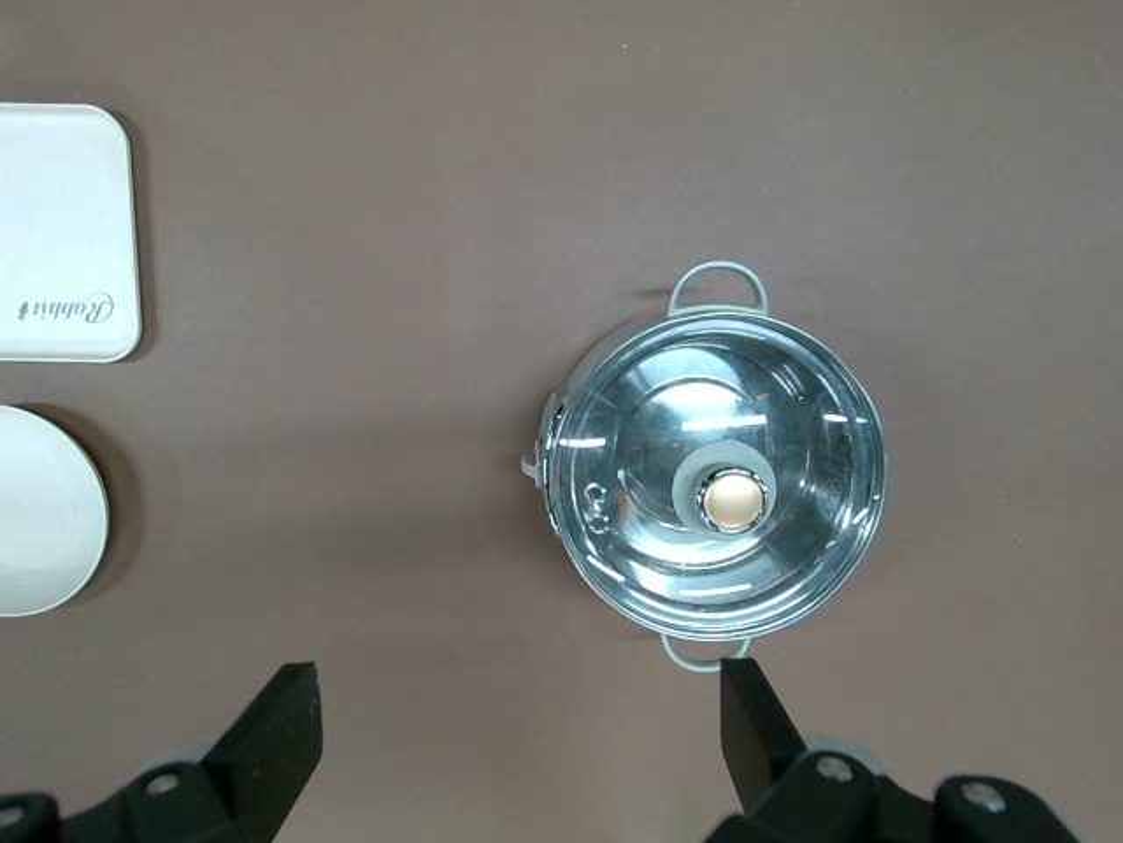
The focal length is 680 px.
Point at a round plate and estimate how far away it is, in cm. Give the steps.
Position in the image: (53, 492)
Edges: (54, 427), (54, 606)
Size in the image = 606 - 427 = 179 px
True size: about 17.0 cm
Depth = focal length * true size / size in the image = 680 * 17.0 / 179 = 64.6 cm
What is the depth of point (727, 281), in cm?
59.5
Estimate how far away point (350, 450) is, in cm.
62.4
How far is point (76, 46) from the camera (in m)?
0.577
